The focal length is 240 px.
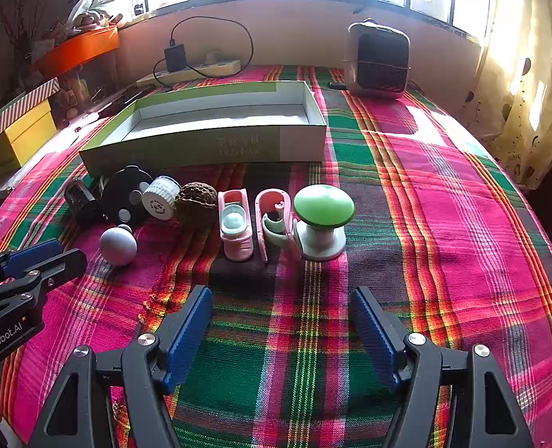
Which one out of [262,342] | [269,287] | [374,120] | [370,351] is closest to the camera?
[370,351]

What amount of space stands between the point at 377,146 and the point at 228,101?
202 mm

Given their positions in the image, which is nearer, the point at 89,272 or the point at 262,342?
the point at 262,342

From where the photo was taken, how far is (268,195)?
0.155m

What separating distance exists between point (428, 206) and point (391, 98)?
29.1 cm

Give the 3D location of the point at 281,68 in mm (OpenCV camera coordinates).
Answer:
(13, -380, 509)

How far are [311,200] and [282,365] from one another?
8.6 centimetres

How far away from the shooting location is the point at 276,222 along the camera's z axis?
14.1 cm

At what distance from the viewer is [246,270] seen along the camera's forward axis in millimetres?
135

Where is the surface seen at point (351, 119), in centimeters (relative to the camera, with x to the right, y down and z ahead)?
(9.7, -13.4, 28.2)

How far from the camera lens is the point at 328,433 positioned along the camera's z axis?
75 mm

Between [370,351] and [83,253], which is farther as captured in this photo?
[83,253]

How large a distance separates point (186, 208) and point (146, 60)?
688 mm

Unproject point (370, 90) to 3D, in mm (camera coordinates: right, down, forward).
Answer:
(157, -224, 341)

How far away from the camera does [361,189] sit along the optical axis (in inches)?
7.24

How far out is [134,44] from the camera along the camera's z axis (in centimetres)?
47.9

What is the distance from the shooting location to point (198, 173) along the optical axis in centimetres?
20.2

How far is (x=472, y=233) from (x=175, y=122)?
34.9cm

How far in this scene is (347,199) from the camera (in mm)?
131

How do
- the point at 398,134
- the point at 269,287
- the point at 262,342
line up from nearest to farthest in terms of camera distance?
the point at 262,342 → the point at 269,287 → the point at 398,134

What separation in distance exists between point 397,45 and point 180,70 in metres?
0.475

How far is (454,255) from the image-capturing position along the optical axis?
5.37 inches

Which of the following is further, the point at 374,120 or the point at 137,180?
the point at 374,120
